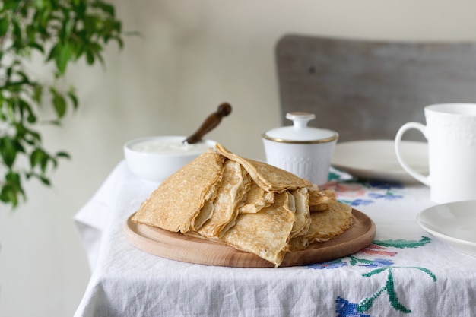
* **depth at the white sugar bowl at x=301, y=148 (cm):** 118.2
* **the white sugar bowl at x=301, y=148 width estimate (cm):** 8.9
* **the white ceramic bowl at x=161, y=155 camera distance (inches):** 48.6
